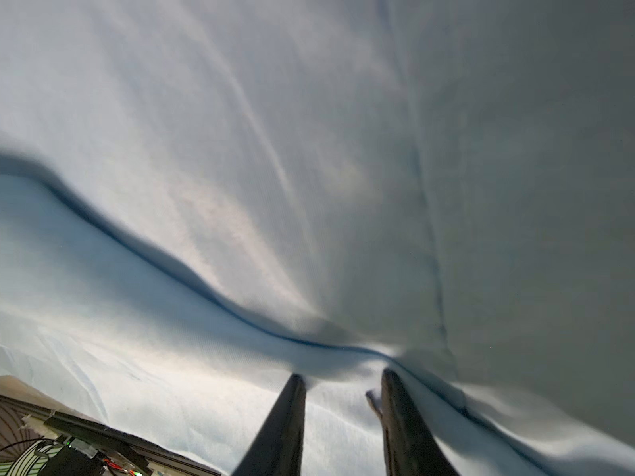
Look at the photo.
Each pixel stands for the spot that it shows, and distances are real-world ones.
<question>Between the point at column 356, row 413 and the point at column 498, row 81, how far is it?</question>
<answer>Around 111 mm</answer>
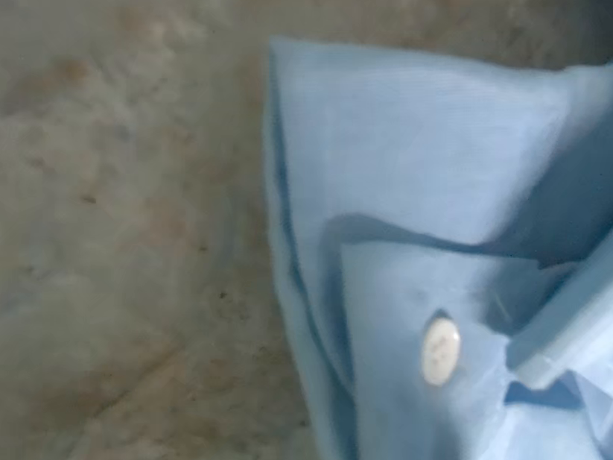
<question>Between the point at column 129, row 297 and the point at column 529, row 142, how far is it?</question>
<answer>Around 71 mm</answer>
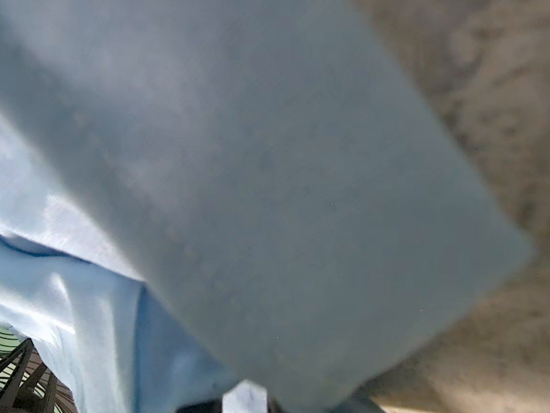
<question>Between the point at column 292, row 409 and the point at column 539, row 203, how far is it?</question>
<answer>Around 62 mm</answer>
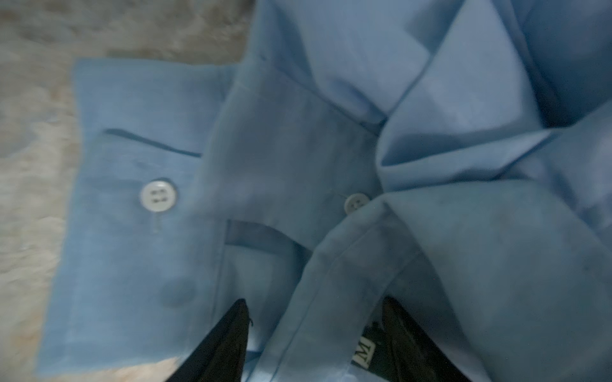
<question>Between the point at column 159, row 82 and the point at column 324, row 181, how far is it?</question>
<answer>Around 80 mm</answer>
